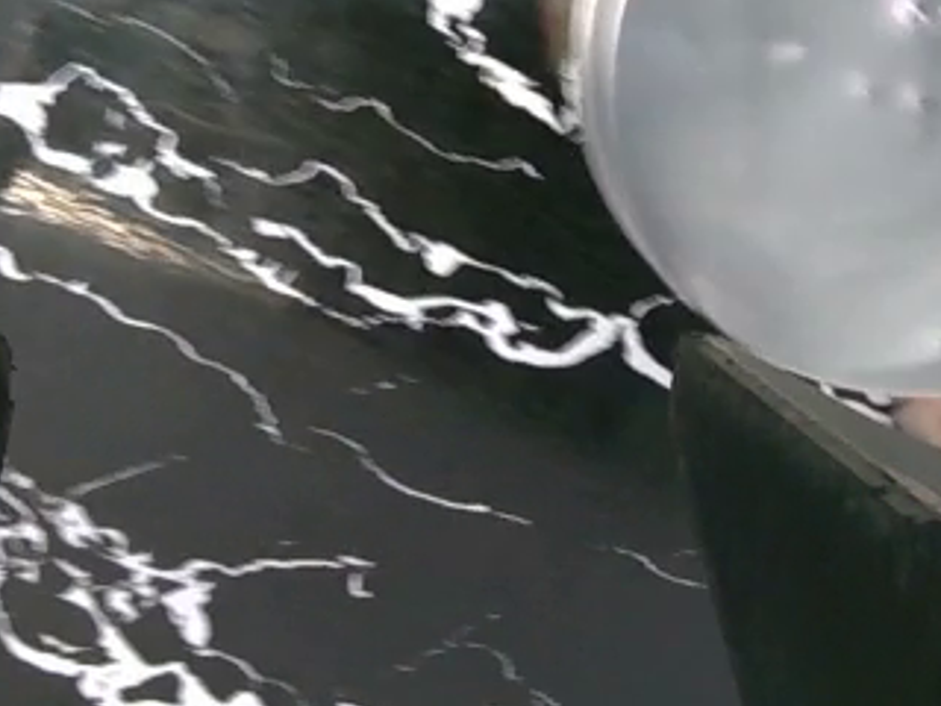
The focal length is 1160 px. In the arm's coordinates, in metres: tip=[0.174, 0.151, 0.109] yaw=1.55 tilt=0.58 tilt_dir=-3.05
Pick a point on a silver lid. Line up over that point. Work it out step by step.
Silver lid: at (921, 45)
Where the gripper would land: (375, 163)
Offset right in the image ≈ 0.067 m
Offset up in the image ≈ 0.041 m
Image right, in the arm's axes = (cos(yaw), sin(yaw)) = (cos(1.55), sin(1.55)) = (0.021, 1.000)
Image up, in the arm's axes = (-sin(yaw), cos(yaw)) = (-1.000, 0.021)
Move = offset right × image right + offset up × image up = 0.067 × (0.021, 1.000) + 0.041 × (-1.000, 0.021) = (-0.040, 0.068) m
New position = tip + move = (0.174, 0.151) + (-0.040, 0.068) = (0.134, 0.219) m
Distance to move = √((-0.040)² + 0.068²) = 0.079 m
Lined up to begin with (within 0.02 m)? 0.079 ≥ 0.02, so no
